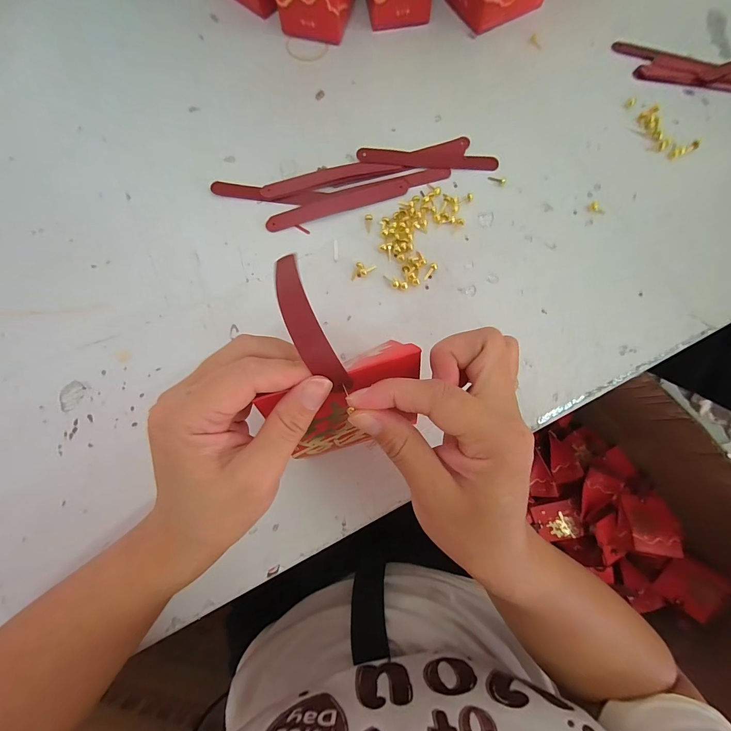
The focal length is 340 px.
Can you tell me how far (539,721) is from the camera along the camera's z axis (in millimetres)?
196

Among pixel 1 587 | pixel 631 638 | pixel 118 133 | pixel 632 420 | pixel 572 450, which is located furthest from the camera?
pixel 572 450

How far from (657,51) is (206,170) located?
47.5 centimetres

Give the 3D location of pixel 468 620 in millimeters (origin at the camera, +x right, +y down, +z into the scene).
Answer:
(94, 234, 312)

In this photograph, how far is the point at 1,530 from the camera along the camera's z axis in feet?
0.823

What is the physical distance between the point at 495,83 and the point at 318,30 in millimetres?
185

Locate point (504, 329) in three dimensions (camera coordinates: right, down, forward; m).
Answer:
(0.115, -0.030, 0.284)

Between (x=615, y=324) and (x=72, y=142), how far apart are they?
1.677 ft

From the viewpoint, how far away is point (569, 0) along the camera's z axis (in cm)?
37.0

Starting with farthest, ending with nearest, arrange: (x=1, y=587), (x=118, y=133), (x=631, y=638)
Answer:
(x=118, y=133)
(x=1, y=587)
(x=631, y=638)

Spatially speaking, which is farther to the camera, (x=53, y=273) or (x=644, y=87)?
(x=644, y=87)

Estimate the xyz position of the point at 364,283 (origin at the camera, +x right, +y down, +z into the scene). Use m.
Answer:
(-0.001, -0.071, 0.294)

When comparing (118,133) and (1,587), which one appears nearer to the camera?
(1,587)

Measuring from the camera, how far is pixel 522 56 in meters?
0.352

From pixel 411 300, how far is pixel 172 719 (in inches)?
28.30

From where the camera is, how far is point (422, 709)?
208 mm

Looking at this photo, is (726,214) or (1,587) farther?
(726,214)

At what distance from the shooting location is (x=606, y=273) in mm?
297

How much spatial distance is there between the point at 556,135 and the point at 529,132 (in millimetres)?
26

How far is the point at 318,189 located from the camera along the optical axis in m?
0.314

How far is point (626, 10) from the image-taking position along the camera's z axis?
37.3 cm

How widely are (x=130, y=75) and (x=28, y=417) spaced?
34.1cm

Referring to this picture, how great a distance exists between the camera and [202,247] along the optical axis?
11.81 inches
